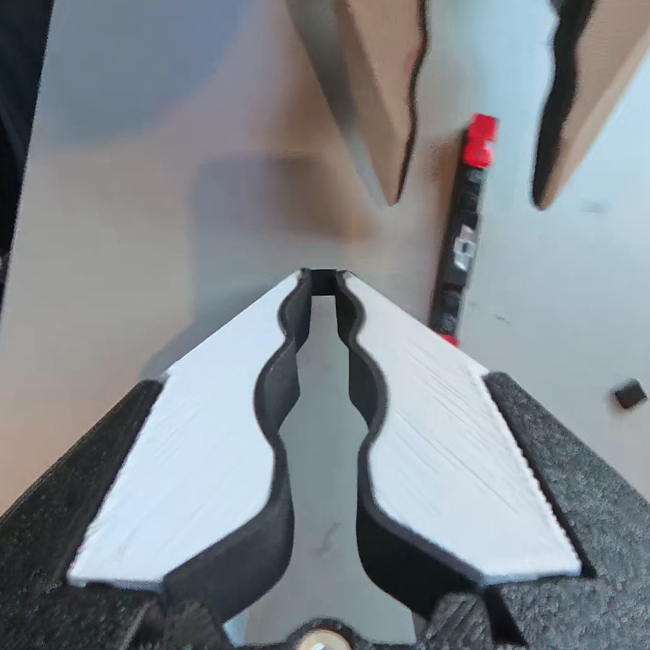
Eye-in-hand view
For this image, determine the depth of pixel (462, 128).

Roughly 174 mm.

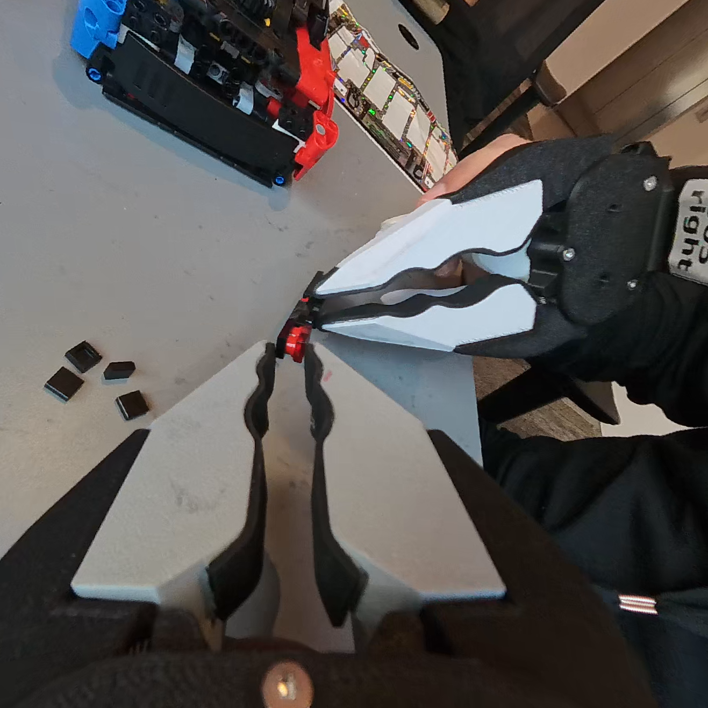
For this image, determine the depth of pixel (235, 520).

Roughly 70 mm.

